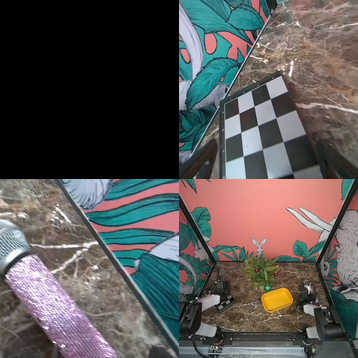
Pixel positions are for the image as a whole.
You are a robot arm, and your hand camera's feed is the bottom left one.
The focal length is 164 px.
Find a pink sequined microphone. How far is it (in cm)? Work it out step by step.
Pixel: (62, 315)
Edge pixels: (45, 334), (79, 307)
Span in the image = √((79 - 45)² + (334 - 307)²) = 43 px
Physical span ≈ 3.5 cm
Distance from the camera = focal length · physical span / span in the image = 164 · 3.5 / 43 = 13.3 cm
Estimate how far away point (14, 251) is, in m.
0.152
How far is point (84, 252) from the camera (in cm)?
24.5
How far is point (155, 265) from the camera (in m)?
0.284
